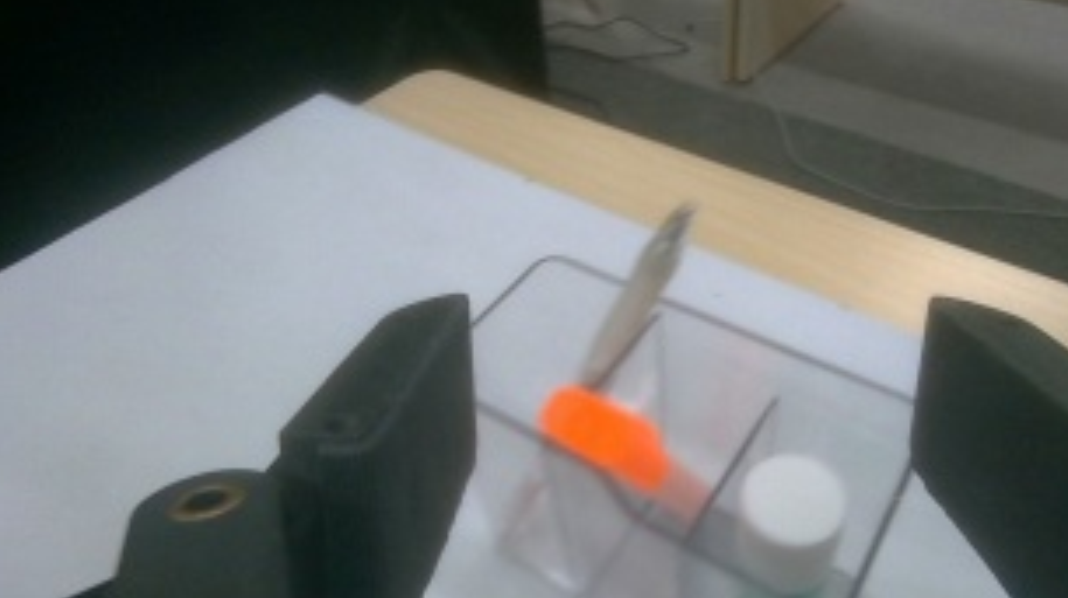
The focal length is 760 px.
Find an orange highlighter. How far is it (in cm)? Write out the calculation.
Position in the image: (597, 428)
Opposite edges: (612, 475), (645, 421)
Size in the image = sqrt((645 - 612)^2 + (475 - 421)^2) = 63 px
Actual size: about 1.6 cm
Depth = focal length * actual size / size in the image = 760 * 1.6 / 63 = 19.3 cm
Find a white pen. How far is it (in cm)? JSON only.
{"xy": [660, 257], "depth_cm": 21.9}
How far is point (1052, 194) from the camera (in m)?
1.483
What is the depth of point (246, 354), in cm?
36.6
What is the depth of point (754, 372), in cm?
23.1
